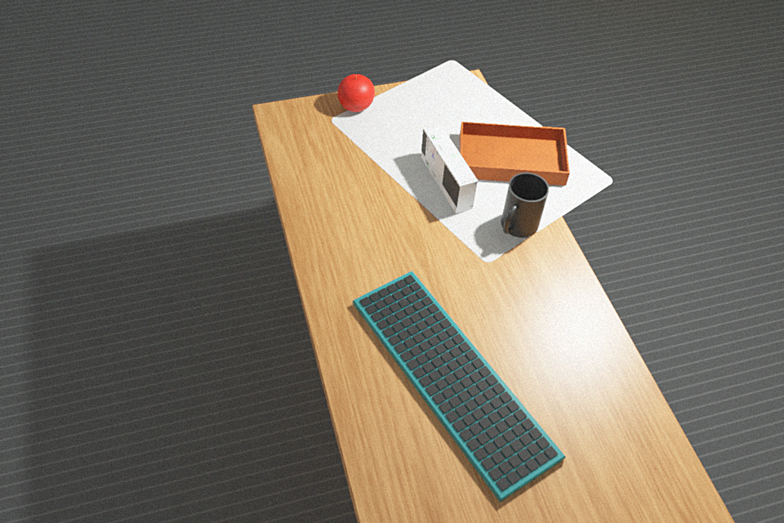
The keyboard at x=459, y=386 — how long is it?
Answer:
0.43 m
The box at x=448, y=168 — how long is it?
Answer:
0.19 m
The mug at x=522, y=211 — how long is it?
Answer:
0.12 m
is the keyboard at x=459, y=386 thinner than 0.09 m across
True or false?
Answer:
False
